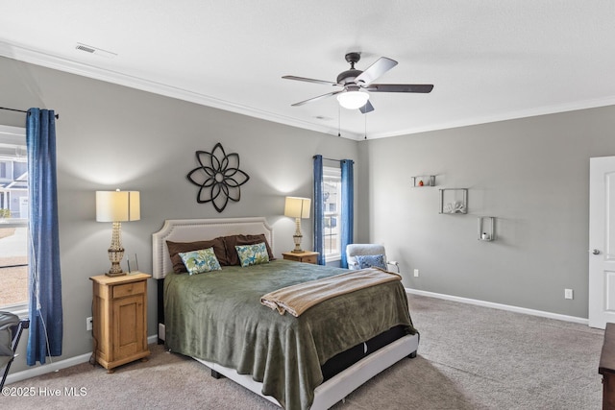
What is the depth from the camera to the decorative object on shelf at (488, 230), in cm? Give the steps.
Edge pixels: (487, 216), (487, 241)
True size across the view ~ 36.7 cm
Apparent size = 241 - 216 = 25 px
Focal length ~ 370 px
Depth = focal length * true size / apparent size = 370 * 36.7 / 25 = 543.2 cm
